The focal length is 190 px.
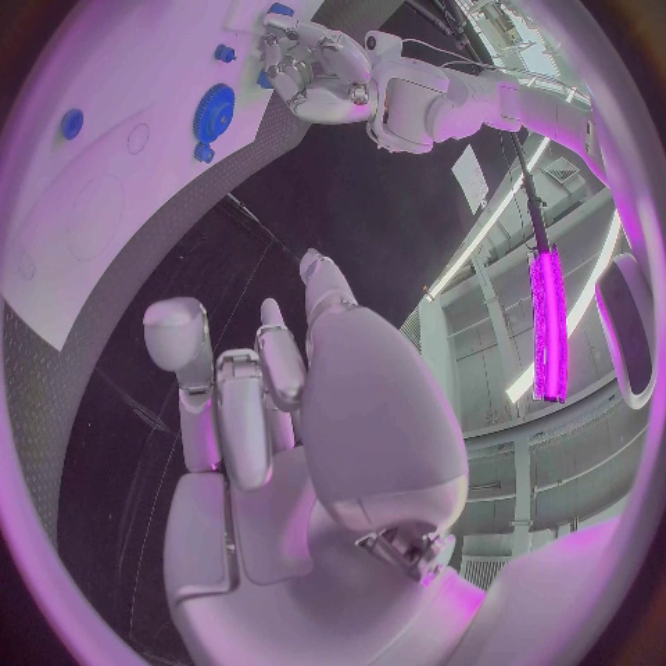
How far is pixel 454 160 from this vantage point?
74.2 centimetres

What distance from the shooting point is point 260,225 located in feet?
2.735

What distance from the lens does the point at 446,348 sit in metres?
2.422

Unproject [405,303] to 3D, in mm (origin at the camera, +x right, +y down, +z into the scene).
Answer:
(537, -160, 1204)

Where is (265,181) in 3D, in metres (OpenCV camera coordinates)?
(-0.300, -0.594, 0.774)

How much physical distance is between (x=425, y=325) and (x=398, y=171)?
1.729 meters

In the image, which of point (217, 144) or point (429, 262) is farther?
point (429, 262)

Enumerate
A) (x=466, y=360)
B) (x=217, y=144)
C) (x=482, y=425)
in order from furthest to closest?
(x=466, y=360) → (x=482, y=425) → (x=217, y=144)

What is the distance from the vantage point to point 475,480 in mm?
1686

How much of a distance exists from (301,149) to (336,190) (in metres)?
0.239

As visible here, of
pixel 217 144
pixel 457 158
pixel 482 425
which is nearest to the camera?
pixel 217 144

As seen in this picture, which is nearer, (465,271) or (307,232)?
(307,232)

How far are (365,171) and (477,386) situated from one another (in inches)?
108.67

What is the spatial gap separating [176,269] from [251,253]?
340 millimetres

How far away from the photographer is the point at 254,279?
2.607 ft

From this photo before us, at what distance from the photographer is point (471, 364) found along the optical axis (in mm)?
2337

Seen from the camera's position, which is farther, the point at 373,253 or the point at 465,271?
the point at 465,271

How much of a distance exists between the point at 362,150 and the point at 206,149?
2.789 ft

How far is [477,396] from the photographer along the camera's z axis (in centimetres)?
213.2

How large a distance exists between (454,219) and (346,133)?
2.489ft

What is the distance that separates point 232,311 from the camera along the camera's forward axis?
719mm

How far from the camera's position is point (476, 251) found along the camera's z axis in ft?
7.305

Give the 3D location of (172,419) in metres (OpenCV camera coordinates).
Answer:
(-0.568, 0.258, 0.521)
